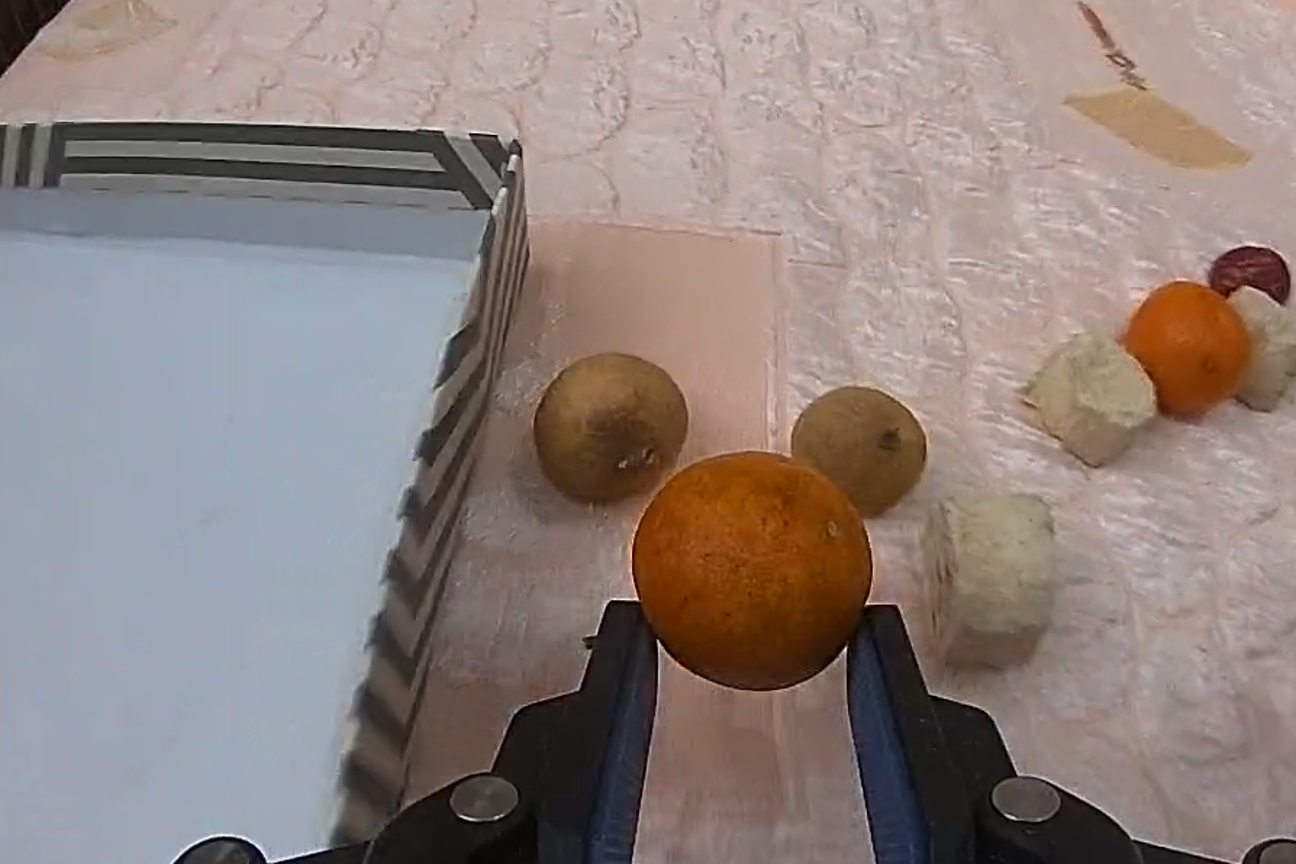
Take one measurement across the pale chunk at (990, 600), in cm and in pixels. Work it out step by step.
Physical size ≈ 3.2 cm
Edge pixels: (990, 489), (990, 669)
Size in pixels = 669 - 489 = 180 px
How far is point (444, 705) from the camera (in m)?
0.146
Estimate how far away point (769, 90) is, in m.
0.255
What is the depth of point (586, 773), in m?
0.085
